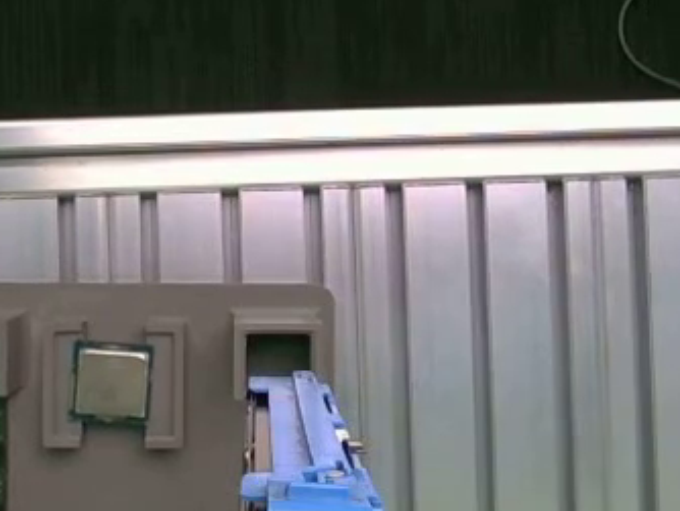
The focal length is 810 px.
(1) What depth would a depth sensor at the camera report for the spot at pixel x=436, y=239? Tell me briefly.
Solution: Close to 39.8 cm.
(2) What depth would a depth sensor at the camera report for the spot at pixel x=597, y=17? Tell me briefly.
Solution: Close to 125.7 cm.
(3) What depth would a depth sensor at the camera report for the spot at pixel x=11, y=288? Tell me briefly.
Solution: Close to 36.7 cm.
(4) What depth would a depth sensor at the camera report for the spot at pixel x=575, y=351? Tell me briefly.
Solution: Close to 40.7 cm.
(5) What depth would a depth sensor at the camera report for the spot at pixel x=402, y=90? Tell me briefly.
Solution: Close to 122.4 cm.
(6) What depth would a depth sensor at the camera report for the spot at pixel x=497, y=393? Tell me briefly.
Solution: Close to 40.2 cm.
